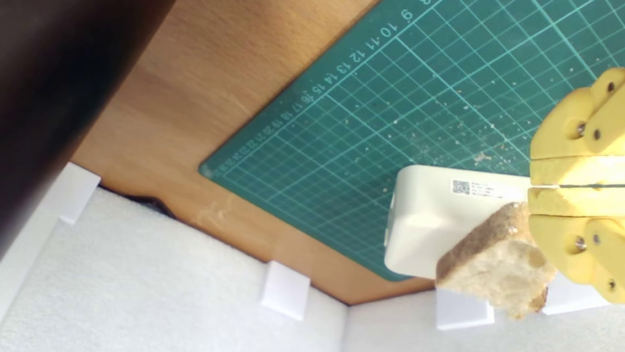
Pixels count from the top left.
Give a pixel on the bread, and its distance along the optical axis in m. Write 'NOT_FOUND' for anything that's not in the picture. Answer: 490,264, 0.327 meters
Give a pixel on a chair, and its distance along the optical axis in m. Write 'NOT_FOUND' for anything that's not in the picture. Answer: NOT_FOUND
